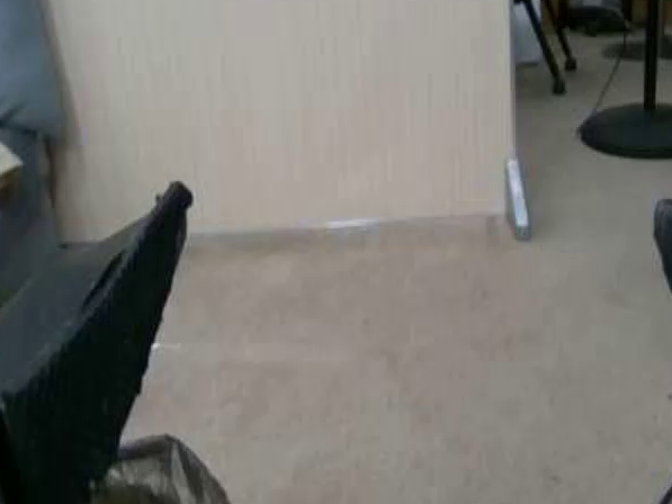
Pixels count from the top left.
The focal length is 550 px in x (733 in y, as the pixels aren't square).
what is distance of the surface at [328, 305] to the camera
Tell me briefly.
Roughly 43.9 inches from the viewpoint.
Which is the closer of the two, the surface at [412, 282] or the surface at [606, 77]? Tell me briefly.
Closer: the surface at [412, 282]
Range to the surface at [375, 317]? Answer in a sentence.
It's roughly 41.3 inches from the lens.
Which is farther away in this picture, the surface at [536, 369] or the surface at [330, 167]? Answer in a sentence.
My answer is the surface at [330, 167].
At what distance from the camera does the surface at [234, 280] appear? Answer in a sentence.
The camera is 50.0 inches from the surface at [234, 280].
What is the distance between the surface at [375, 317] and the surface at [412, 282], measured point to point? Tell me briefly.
Approximately 5.1 inches.
